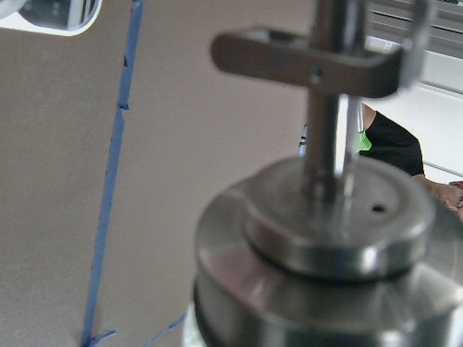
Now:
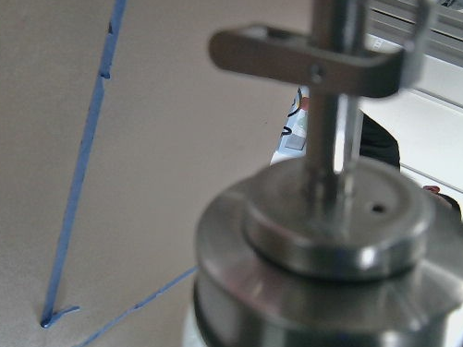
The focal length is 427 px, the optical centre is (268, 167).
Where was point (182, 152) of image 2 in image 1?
[203, 172]
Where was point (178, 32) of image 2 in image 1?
[190, 58]
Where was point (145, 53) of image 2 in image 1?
[160, 81]
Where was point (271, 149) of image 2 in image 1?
hidden
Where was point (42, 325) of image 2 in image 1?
out of view
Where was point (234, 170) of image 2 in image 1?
hidden
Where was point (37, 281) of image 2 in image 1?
[74, 309]
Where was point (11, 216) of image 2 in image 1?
[46, 249]
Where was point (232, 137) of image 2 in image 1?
[250, 152]
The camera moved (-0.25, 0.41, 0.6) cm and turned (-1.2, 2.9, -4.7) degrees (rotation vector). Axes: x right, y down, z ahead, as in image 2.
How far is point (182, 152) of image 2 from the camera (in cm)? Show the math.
Same point in image 1: (203, 172)
Lens distortion: small
Corrected for the turn = (203, 172) rotated by (1.2, -2.9, 4.7) degrees = (181, 157)
Parallax in y = 157 − 152 = 5 px, too small to triangulate
Depth by eye ≈ 42.2 cm
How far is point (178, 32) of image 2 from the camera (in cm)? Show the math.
Same point in image 1: (190, 58)
Lens distortion: small
Corrected for the turn = (190, 58) rotated by (1.2, -2.9, 4.7) degrees = (177, 40)
Parallax in y = 40 − 32 = 8 px, too small to triangulate
Depth by eye ≈ 33.3 cm
